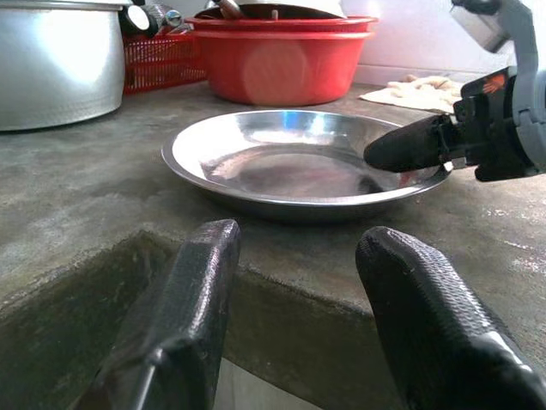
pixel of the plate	299,162
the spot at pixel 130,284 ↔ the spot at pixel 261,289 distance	8.1 centimetres
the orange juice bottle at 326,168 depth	orange juice bottle not visible
